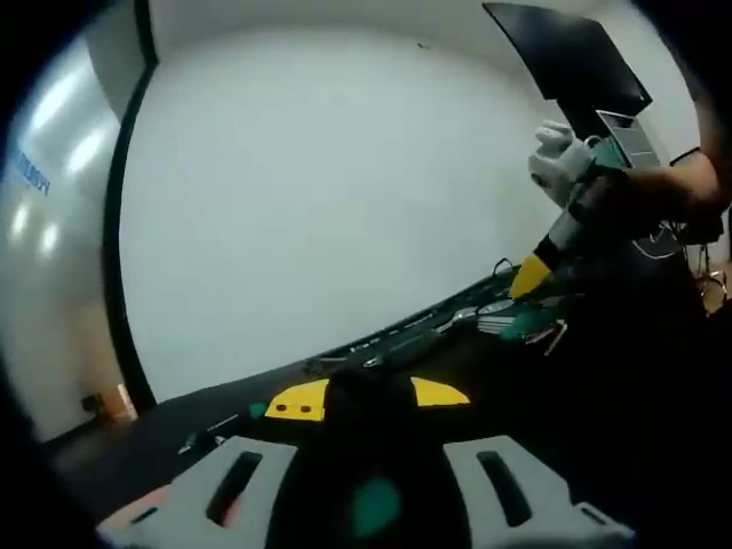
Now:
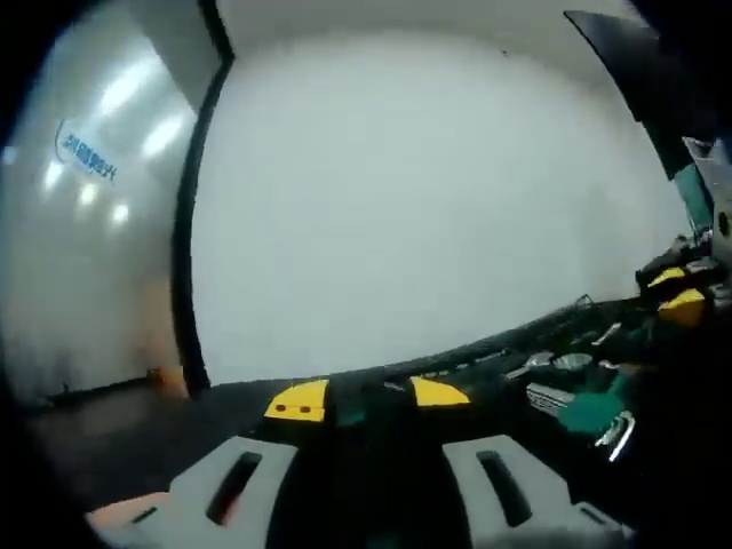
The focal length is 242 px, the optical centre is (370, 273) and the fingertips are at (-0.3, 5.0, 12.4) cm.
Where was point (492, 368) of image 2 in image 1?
[423, 328]
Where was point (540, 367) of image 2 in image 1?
[465, 318]
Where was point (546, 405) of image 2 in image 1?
[491, 328]
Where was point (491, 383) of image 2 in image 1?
[424, 338]
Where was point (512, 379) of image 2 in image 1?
[441, 333]
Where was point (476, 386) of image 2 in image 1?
[407, 342]
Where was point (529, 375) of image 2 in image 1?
[457, 326]
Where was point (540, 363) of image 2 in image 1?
[466, 315]
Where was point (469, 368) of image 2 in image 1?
[401, 333]
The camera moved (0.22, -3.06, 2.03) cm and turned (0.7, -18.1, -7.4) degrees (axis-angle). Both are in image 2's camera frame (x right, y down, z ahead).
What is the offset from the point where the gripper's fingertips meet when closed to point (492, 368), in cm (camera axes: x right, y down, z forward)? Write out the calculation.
Same point in image 1: (423, 328)
Lens distortion: too large to triangulate
Estimated depth ~ 28.8 cm
Right of the camera ~ 17.0 cm
Down from the camera ~ 13.2 cm
From the fingertips = (right, down, depth) - fingertips = (17.0, 13.2, 28.8) - (-0.3, 5.0, 12.4) = (17.3, 8.2, 16.4) cm
If I closed now, would that point be between the fingertips? no
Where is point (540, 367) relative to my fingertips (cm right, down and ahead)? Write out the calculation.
Same point in image 1: (465, 318)
Lens distortion: too large to triangulate
Estimated depth ~ 22.8 cm
Right of the camera ~ 21.0 cm
Down from the camera ~ 11.6 cm
From the fingertips = (right, down, depth) - fingertips = (21.0, 11.6, 22.8) - (-0.3, 5.0, 12.4) = (21.3, 6.6, 10.4) cm
If I closed now, would that point be between the fingertips? no
